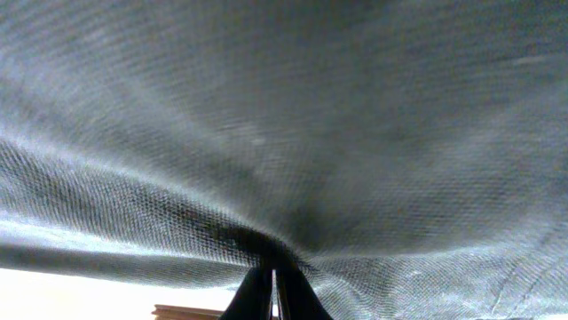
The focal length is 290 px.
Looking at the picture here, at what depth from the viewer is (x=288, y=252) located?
79mm

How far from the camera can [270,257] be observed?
0.084m

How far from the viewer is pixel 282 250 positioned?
0.078 metres

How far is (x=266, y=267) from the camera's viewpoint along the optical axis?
0.256 ft
